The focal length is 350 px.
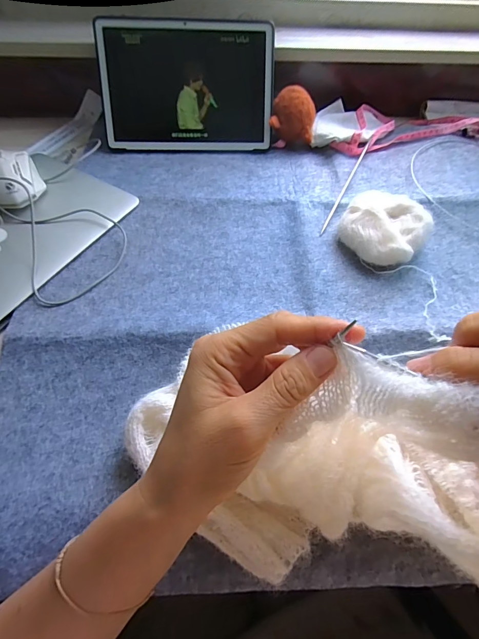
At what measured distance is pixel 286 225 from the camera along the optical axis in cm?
44.1

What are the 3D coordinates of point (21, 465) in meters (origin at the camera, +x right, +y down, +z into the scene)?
(-0.175, 0.117, 0.284)

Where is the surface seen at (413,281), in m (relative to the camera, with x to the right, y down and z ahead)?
(0.199, -0.043, 0.404)

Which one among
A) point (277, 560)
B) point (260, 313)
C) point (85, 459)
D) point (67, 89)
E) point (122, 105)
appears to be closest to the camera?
point (277, 560)

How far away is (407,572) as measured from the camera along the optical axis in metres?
0.251

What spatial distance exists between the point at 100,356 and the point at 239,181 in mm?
308

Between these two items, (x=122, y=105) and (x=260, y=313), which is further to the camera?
(x=122, y=105)

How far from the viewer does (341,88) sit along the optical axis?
614mm

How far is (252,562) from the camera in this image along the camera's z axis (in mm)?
236

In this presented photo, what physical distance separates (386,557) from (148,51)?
2.056 feet

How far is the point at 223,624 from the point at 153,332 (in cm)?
38.8

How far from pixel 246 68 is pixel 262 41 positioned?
38 mm

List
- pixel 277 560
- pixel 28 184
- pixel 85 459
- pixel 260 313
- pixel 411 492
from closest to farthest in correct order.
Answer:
pixel 411 492
pixel 277 560
pixel 85 459
pixel 260 313
pixel 28 184

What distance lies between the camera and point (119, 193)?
0.454 meters

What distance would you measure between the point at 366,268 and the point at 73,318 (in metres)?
0.325

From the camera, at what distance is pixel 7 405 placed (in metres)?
0.311

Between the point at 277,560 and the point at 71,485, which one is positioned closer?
the point at 277,560

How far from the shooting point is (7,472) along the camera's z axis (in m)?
0.280

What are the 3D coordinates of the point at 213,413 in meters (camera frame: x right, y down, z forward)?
(-0.012, 0.043, 0.162)

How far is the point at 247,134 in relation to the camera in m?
0.524

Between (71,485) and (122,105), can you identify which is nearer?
(71,485)

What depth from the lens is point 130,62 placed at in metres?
0.484

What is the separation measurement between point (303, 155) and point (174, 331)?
36.1 cm
